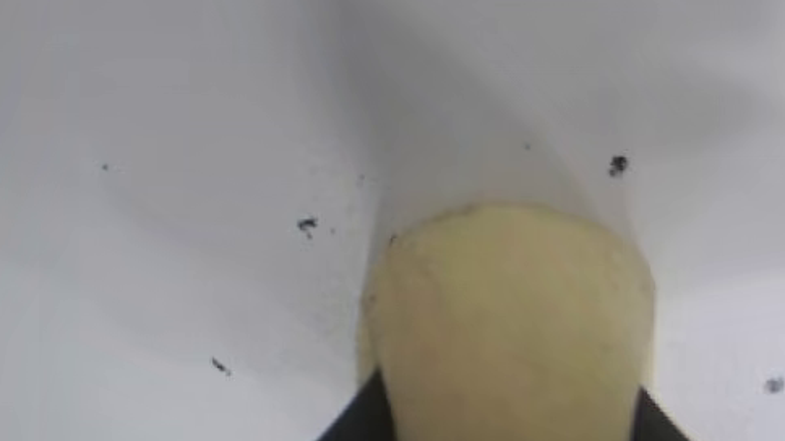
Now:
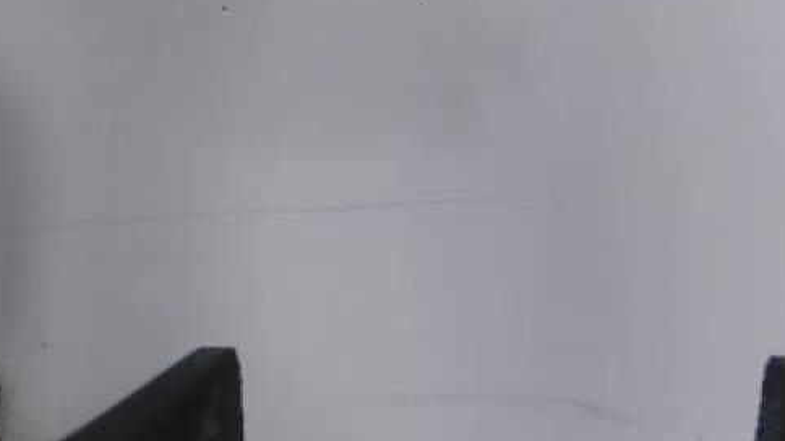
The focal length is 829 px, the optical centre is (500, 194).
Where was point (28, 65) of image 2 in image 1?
out of view
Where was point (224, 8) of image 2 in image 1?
out of view
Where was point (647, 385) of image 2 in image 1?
out of view
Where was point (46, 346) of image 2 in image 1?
out of view
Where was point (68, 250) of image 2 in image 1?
out of view
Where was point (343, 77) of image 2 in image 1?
out of view
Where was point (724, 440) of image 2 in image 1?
out of view
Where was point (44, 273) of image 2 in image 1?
out of view
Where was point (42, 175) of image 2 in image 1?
out of view
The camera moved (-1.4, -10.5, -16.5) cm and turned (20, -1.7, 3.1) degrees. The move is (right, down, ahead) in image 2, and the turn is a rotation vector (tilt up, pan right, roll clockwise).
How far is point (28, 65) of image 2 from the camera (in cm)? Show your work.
In image 1: out of view, so can't triangulate
Depth: about 30.9 cm
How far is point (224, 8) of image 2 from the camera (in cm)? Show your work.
In image 1: out of view, so can't triangulate
Depth: about 30.6 cm
